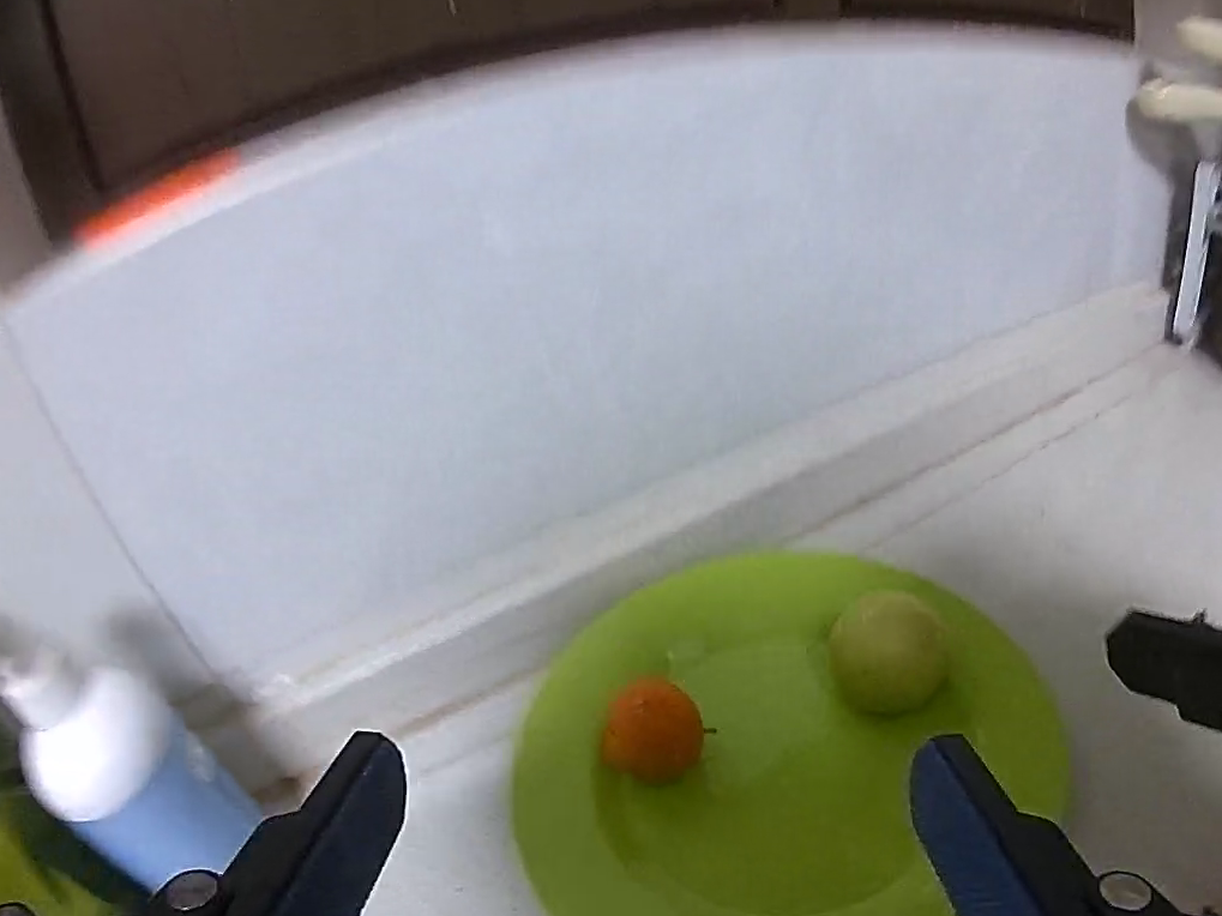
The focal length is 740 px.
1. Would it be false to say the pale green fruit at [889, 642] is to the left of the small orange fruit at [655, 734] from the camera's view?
yes
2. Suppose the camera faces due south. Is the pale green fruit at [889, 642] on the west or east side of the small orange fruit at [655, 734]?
west
